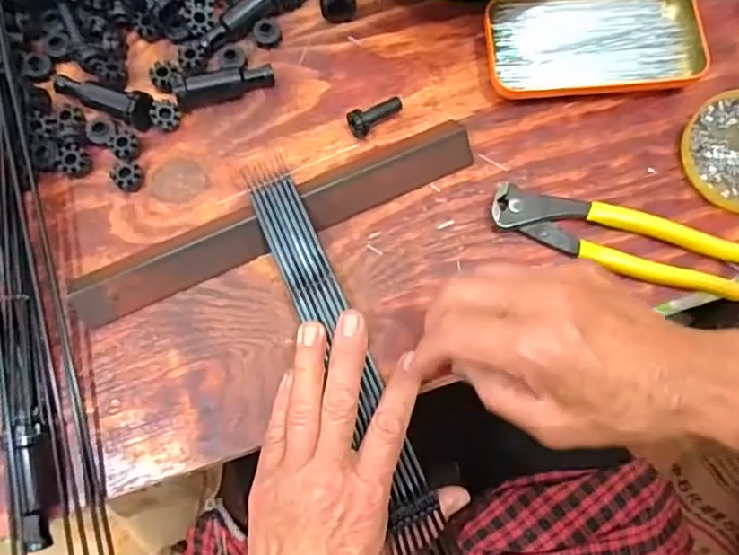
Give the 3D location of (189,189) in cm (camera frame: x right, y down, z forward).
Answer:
(-11.8, -5.8, 40.3)

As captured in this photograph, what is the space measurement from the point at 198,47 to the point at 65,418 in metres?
0.26

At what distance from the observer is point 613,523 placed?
454 mm

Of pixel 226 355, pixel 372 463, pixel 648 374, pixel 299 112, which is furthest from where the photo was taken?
pixel 299 112

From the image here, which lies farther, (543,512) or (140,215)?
(543,512)

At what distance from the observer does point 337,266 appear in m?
0.39

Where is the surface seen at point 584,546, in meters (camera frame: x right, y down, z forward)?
(0.165, 0.206, 0.448)

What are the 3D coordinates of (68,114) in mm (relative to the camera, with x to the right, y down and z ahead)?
(-198, -107, 407)

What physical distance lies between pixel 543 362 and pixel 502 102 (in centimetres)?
21.8

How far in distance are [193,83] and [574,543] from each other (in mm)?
434

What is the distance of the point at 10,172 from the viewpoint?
377mm

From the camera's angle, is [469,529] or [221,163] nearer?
[221,163]

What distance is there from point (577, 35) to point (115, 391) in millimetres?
389

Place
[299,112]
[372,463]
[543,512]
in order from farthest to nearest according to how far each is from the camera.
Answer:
[543,512] → [299,112] → [372,463]

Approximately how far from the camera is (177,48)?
420 millimetres

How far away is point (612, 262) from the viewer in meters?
0.37

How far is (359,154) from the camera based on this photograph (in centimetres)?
40.4

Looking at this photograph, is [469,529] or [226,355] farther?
[469,529]

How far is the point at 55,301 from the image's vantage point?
1.234 ft

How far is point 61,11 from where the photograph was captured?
41.9cm

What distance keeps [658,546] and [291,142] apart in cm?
41.4

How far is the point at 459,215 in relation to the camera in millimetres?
390

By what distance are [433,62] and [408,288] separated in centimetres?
16.4
